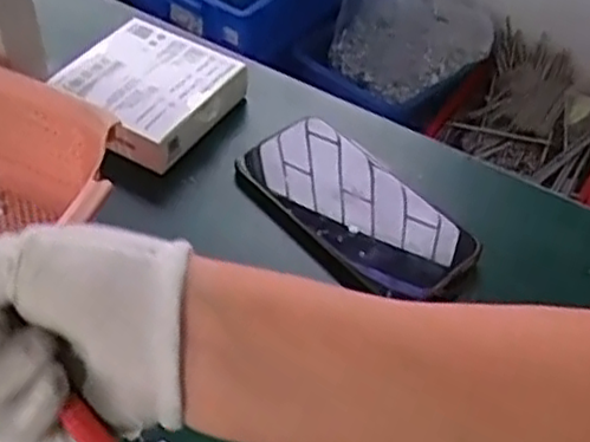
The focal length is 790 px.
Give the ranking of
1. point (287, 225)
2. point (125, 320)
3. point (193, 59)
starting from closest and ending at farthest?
point (125, 320) < point (287, 225) < point (193, 59)

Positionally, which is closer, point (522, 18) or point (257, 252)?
point (257, 252)

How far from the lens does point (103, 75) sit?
1.773 feet

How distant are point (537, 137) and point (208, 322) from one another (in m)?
1.17

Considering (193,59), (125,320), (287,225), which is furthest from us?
(193,59)

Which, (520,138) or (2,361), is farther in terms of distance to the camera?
(520,138)

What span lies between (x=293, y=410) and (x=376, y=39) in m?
1.15

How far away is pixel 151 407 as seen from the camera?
0.29m

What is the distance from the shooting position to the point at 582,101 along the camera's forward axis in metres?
1.36

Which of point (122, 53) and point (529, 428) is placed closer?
point (529, 428)

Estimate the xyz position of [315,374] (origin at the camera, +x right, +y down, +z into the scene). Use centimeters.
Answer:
(0.8, 5.9, 30.1)

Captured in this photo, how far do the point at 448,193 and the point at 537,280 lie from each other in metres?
0.08

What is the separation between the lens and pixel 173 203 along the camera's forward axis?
51.6 centimetres

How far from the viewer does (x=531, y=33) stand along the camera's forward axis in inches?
59.47

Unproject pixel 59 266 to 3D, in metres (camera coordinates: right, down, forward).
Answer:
(-0.084, 0.016, 0.286)

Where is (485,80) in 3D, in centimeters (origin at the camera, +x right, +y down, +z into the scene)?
(34.8, -25.7, 142.5)

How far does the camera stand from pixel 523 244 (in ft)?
1.61

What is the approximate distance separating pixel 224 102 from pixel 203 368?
0.915 feet

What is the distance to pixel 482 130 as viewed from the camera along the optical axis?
1.38 meters

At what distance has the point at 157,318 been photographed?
28.7cm

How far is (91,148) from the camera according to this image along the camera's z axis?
18.02 inches

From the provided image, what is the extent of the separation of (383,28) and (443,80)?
0.15 meters

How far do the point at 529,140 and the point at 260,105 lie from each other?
35.27 inches
